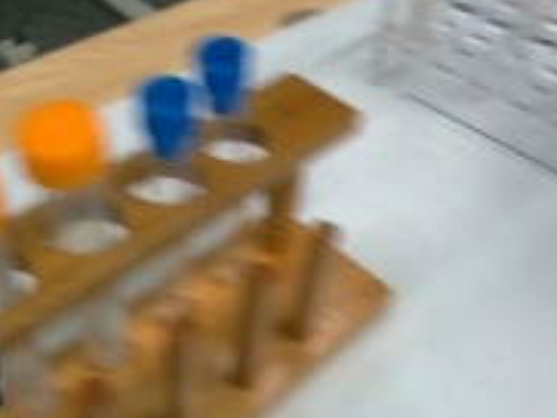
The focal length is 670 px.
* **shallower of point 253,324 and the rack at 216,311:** Point 253,324.
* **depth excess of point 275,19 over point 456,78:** 12.5 cm.
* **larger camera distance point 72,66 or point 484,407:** Point 72,66.
